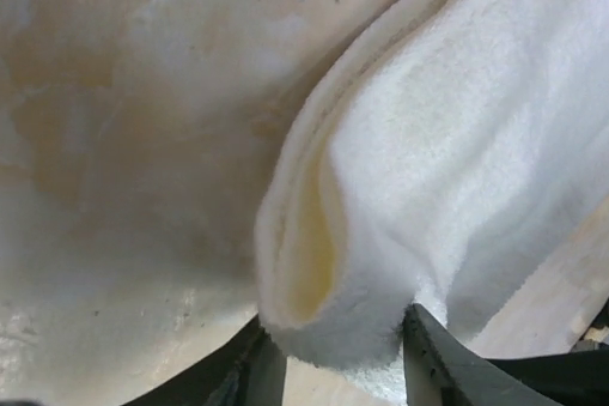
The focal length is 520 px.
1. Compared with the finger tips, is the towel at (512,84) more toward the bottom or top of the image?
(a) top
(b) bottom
a
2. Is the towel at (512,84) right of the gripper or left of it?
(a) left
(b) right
b
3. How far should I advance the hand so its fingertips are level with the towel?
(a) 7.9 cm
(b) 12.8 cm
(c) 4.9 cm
c
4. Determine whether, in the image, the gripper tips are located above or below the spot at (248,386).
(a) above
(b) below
a
